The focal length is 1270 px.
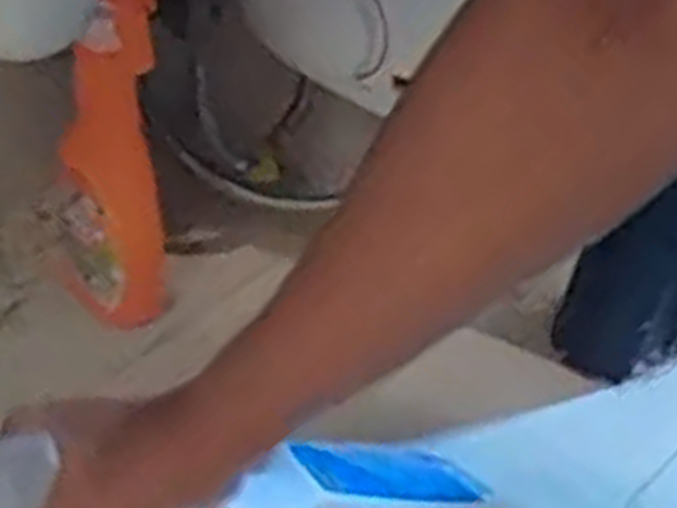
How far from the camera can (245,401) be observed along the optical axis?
1.433 feet

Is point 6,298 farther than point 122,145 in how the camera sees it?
Yes

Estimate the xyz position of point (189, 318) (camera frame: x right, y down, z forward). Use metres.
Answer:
(-0.104, 0.045, 0.882)

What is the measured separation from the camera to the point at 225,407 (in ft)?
1.444

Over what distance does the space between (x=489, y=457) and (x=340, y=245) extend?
1.462ft

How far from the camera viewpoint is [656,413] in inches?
34.25

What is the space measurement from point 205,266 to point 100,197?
0.136 metres

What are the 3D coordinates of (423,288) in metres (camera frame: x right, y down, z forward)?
(0.027, 0.011, 0.401)

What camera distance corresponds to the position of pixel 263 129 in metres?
0.890

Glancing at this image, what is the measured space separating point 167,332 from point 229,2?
0.748 ft

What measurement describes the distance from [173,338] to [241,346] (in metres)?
0.439

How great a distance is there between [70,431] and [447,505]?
19.3 centimetres

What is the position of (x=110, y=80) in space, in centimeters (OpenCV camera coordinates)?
(-13.4, -10.1, 73.9)

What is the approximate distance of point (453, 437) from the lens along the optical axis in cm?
84.0

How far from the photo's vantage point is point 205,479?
453 mm

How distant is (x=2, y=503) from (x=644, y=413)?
538 millimetres

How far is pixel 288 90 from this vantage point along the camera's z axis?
892mm

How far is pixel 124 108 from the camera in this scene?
0.749 metres

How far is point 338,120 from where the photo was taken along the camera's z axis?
919mm
